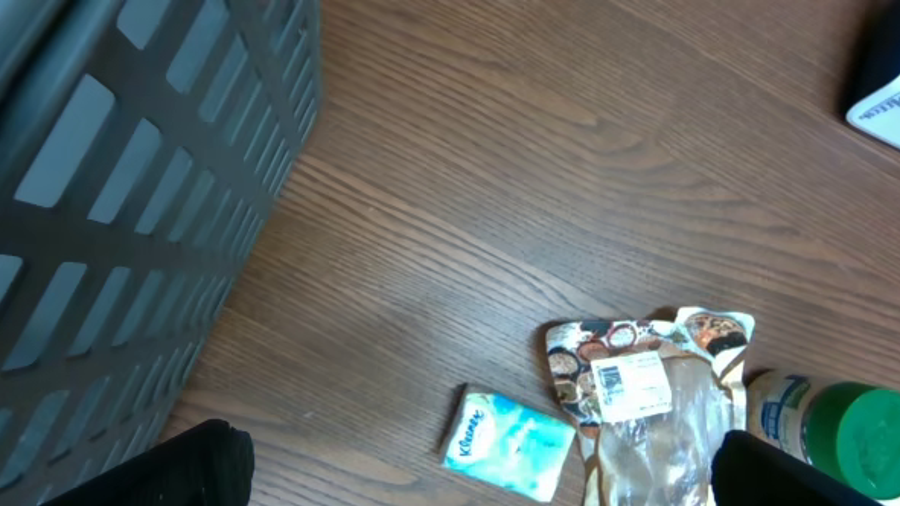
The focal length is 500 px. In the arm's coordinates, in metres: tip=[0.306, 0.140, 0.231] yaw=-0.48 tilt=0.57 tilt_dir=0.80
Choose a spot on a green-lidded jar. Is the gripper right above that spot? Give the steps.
Green-lidded jar: at (848, 425)
Where the gripper would land: (410, 355)
Gap right in the picture ≈ 0.253 m
Gap up in the picture ≈ -0.037 m
Picture right, in the arm's axes = (cos(yaw), sin(yaw)) = (cos(-0.48), sin(-0.48)) = (0.887, -0.462)
Picture up, in the arm's axes = (-sin(yaw), cos(yaw)) = (0.462, 0.887)
Move = gap right × picture right + gap up × picture up = 0.253 × (0.887, -0.462) + (-0.037) × (0.462, 0.887) = (0.207, -0.150) m
Goal = tip + move = (0.306, 0.140) + (0.207, -0.150) = (0.513, -0.010) m
Distance to move = √(0.207² + (-0.150)²) = 0.256 m
Lined up (within 0.02 m)? 0.256 ≥ 0.02, so no
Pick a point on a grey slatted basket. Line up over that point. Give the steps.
Grey slatted basket: at (156, 92)
Where the gripper would land: (410, 355)
Gap right in the picture ≈ -0.073 m
Gap up in the picture ≈ 0.079 m
Picture right, in the arm's axes = (cos(yaw), sin(yaw)) = (cos(-0.48), sin(-0.48)) = (0.887, -0.462)
Picture up, in the arm's axes = (-sin(yaw), cos(yaw)) = (0.462, 0.887)
Move = gap right × picture right + gap up × picture up = -0.073 × (0.887, -0.462) + 0.079 × (0.462, 0.887) = (-0.028, 0.104) m
Goal = tip + move = (0.306, 0.140) + (-0.028, 0.104) = (0.278, 0.244) m
Distance to move = √((-0.028)² + 0.104²) = 0.108 m
Lined up before the move (within 0.02 m)? 0.108 ≥ 0.02, so no
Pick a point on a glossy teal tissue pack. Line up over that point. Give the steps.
Glossy teal tissue pack: at (507, 442)
Where the gripper would land: (410, 355)
Gap right in the picture ≈ 0.060 m
Gap up in the picture ≈ -0.052 m
Picture right, in the arm's axes = (cos(yaw), sin(yaw)) = (cos(-0.48), sin(-0.48)) = (0.887, -0.462)
Picture up, in the arm's axes = (-sin(yaw), cos(yaw)) = (0.462, 0.887)
Move = gap right × picture right + gap up × picture up = 0.060 × (0.887, -0.462) + (-0.052) × (0.462, 0.887) = (0.029, -0.074) m
Goal = tip + move = (0.306, 0.140) + (0.029, -0.074) = (0.335, 0.066) m
Distance to move = √(0.029² + (-0.074)²) = 0.079 m
Lined up before the move (within 0.02 m)? 0.079 ≥ 0.02, so no
